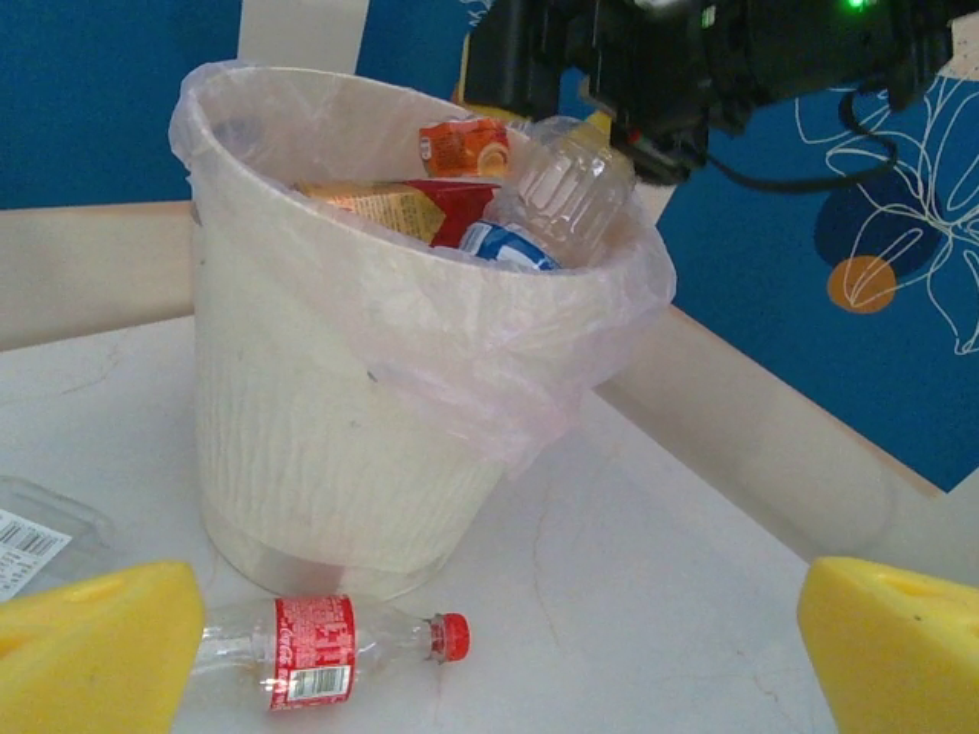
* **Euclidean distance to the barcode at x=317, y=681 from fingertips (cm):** 30.7
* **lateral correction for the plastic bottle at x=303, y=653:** left
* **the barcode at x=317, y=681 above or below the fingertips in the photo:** below
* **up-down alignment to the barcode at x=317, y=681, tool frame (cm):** down by 24.1
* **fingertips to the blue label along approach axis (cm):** 23.3
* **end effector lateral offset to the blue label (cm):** left by 0.5
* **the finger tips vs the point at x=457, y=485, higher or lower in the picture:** lower
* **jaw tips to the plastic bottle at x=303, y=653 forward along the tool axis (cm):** 16.8
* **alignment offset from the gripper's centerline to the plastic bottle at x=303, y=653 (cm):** left by 11.0; down by 22.6
